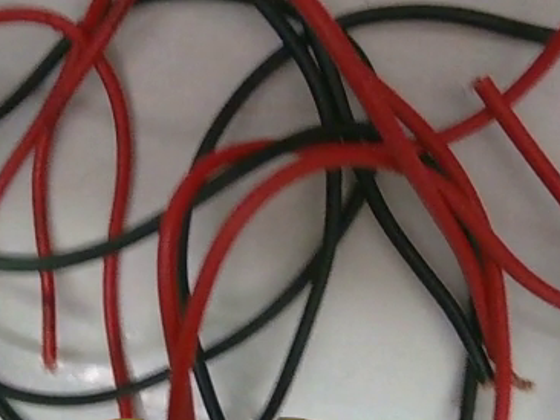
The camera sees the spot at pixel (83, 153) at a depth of 13.4 cm.
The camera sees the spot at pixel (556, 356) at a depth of 13.4 cm.
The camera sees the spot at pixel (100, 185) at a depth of 13.5 cm.
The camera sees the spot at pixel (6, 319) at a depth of 14.2 cm.
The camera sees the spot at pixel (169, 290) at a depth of 10.2 cm.
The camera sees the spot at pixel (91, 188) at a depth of 13.5 cm.
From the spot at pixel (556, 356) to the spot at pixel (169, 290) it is 8.6 cm.
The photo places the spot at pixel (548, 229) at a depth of 13.0 cm.
